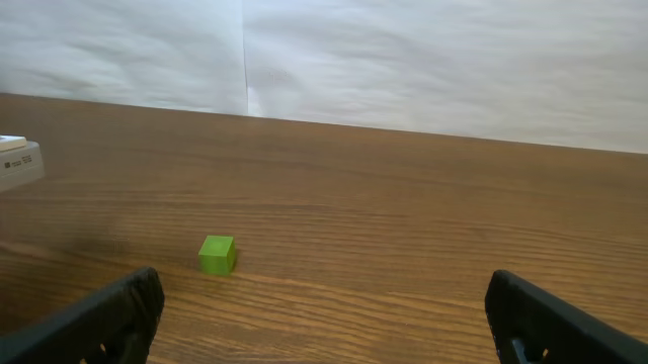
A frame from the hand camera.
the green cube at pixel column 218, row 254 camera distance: 0.306 metres
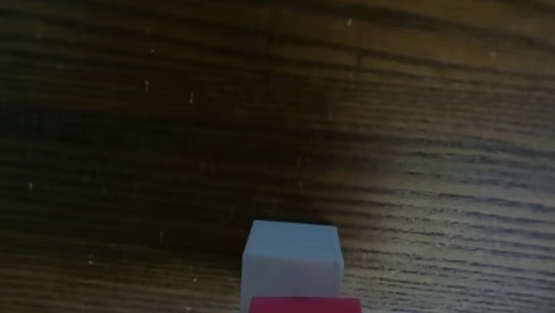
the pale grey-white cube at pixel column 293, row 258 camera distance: 0.105 metres
